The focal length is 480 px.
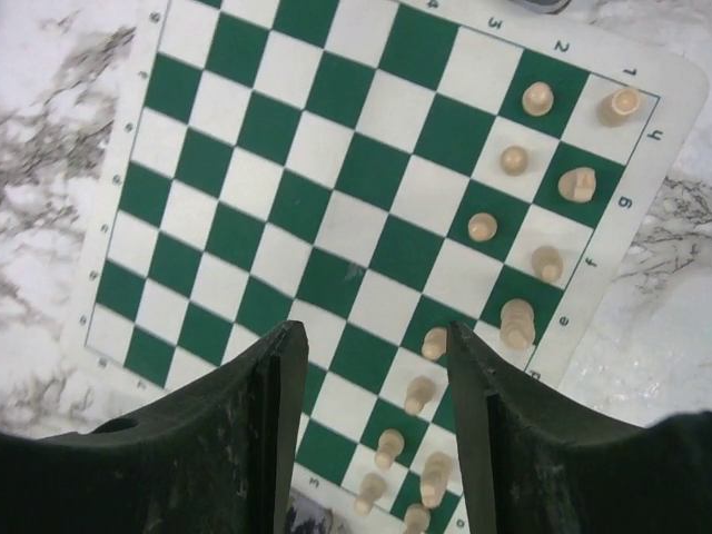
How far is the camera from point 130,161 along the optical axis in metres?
0.344

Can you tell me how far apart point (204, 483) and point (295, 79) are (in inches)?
10.53

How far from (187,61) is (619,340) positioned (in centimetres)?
31.5

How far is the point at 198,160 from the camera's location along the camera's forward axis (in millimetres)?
326

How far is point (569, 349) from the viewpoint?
26.8cm

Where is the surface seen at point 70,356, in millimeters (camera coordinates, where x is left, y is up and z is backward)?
(220, -69, -387)

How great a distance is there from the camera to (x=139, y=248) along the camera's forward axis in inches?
13.82

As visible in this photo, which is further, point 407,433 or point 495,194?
point 407,433

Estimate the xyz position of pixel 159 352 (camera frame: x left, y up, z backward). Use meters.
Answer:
(0.141, -0.062, -0.359)

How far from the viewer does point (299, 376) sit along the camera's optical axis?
0.472 ft

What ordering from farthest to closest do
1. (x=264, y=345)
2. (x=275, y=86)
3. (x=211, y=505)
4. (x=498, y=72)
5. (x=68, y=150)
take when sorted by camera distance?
(x=68, y=150)
(x=275, y=86)
(x=498, y=72)
(x=264, y=345)
(x=211, y=505)

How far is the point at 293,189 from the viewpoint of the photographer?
307 millimetres

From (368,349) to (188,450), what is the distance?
242 mm

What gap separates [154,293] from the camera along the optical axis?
353mm

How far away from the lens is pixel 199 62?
316 mm

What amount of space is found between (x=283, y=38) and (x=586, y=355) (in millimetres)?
260

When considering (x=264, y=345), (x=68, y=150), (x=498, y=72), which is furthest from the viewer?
(x=68, y=150)

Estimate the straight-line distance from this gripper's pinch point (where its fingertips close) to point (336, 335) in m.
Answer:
0.166

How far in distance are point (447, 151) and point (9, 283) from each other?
0.355 m

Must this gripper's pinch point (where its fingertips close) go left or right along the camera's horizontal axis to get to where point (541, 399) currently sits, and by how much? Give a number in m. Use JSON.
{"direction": "right", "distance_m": 0.026}

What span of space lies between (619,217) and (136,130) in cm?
31.1

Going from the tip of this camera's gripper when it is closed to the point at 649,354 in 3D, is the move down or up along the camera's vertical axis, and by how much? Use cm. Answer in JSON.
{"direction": "down", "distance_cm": 2.9}

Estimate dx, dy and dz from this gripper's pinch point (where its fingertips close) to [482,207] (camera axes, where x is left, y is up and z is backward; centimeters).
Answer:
(-6.6, 5.4, -12.3)

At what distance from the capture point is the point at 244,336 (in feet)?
1.096

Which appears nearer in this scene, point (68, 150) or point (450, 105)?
point (450, 105)

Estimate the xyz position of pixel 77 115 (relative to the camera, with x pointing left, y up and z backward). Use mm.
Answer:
(195, 107, -353)

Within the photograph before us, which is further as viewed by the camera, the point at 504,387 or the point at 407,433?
the point at 407,433
